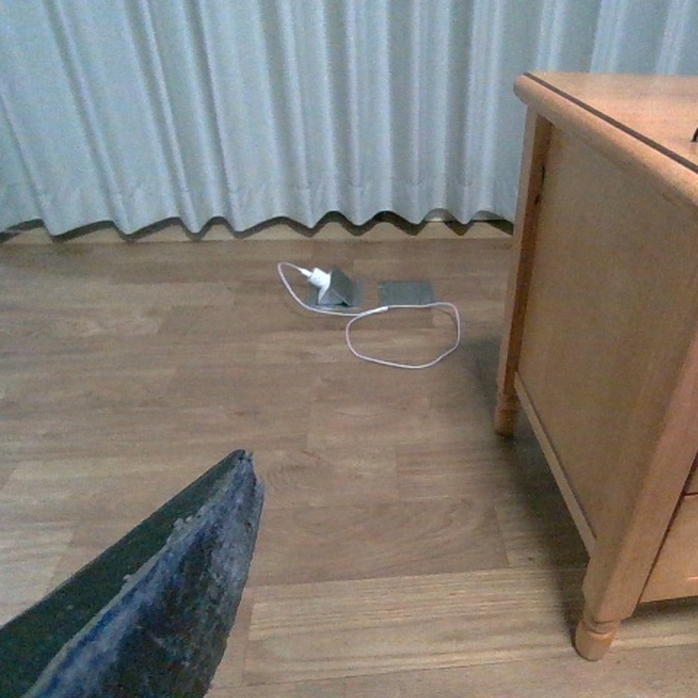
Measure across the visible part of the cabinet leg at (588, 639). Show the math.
Physical span ~ 3.9 cm
Edge pixels: (574, 638), (611, 641)
Span in pixels = sqrt((611 - 574)**2 + (641 - 638)**2) = 37 px
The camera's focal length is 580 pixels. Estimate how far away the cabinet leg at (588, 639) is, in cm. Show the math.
Distance from the camera = focal length * physical span / span in pixels = 580 * 3.9 / 37 = 61.1 cm
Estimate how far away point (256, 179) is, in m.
1.546
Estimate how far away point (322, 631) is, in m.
0.656
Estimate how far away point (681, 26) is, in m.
1.443
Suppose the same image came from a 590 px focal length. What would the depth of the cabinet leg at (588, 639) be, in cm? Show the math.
Distance from the camera = focal length * physical span / span in pixels = 590 * 3.9 / 37 = 62.2 cm
